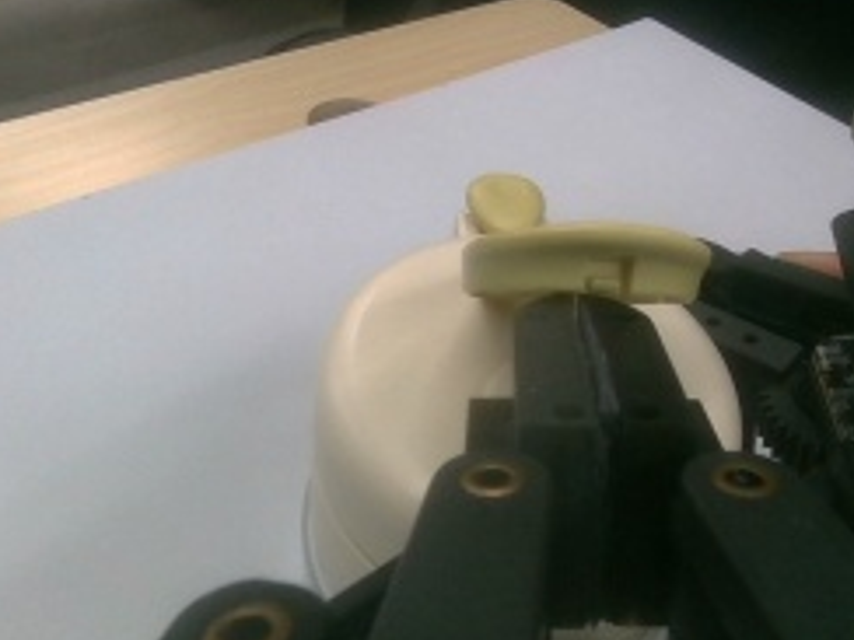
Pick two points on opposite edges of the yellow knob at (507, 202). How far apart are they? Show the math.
Actual size: about 1.8 cm
Edges: (467, 202), (544, 202)
Size in the image = 544 - 467 = 77 px
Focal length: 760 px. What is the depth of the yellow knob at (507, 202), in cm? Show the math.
Distance = focal length * actual size / size in the image = 760 * 1.8 / 77 = 17.8 cm
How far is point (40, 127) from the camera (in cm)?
37.7
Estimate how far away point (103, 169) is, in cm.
36.3
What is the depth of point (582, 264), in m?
0.100
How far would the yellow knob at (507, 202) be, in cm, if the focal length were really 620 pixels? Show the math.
Distance = focal length * actual size / size in the image = 620 * 1.8 / 77 = 14.5 cm
